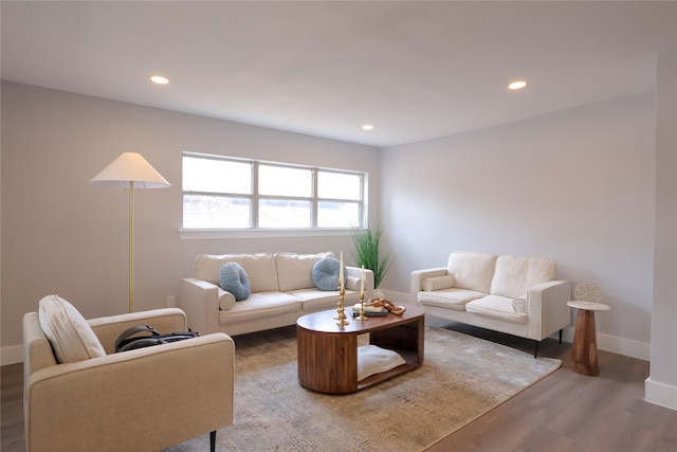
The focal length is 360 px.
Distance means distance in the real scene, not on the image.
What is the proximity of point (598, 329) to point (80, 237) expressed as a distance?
16.9 feet

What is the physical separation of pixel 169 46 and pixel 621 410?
3923 millimetres

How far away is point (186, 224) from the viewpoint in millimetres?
4203

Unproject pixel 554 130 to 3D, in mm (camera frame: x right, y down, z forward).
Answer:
(2355, -1036, 3969)

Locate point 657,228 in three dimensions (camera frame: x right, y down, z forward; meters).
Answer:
(2.24, 0.01, 2.56)

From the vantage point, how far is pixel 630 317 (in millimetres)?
3469

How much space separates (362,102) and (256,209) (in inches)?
78.1

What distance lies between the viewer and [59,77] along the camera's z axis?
3.06 m

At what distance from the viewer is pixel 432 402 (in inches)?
99.7

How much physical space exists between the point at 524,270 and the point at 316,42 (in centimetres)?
320

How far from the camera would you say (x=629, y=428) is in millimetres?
2256

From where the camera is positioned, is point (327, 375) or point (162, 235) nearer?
point (327, 375)

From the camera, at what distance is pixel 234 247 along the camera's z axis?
14.6ft

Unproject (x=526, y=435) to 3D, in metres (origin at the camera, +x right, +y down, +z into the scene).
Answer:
(1.12, 1.25, 2.17)

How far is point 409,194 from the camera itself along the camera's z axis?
5496 millimetres

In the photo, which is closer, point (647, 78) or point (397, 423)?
point (397, 423)

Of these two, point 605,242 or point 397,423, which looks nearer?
point 397,423

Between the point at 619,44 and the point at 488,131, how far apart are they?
2178 mm

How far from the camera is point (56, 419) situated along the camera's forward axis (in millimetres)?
1461

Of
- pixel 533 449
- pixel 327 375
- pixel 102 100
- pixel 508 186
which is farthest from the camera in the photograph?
pixel 508 186

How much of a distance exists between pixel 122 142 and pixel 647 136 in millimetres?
5056

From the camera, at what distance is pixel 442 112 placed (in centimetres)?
395

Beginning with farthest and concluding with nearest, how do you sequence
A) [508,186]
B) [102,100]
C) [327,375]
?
[508,186]
[102,100]
[327,375]
